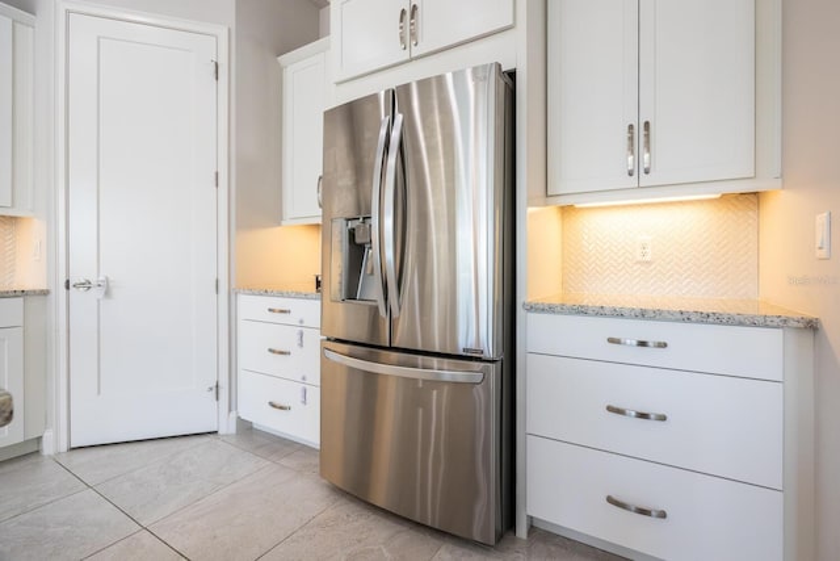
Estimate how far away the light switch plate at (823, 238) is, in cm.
108.6
